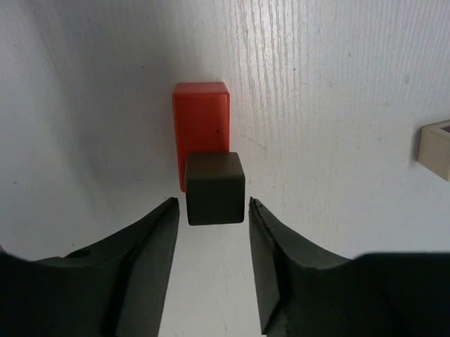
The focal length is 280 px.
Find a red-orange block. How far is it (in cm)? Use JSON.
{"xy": [200, 103], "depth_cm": 14.1}
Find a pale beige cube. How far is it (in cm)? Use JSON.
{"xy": [433, 157], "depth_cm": 18.7}
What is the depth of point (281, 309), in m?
0.070
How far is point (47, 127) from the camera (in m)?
0.170
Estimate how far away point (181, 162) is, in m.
0.157
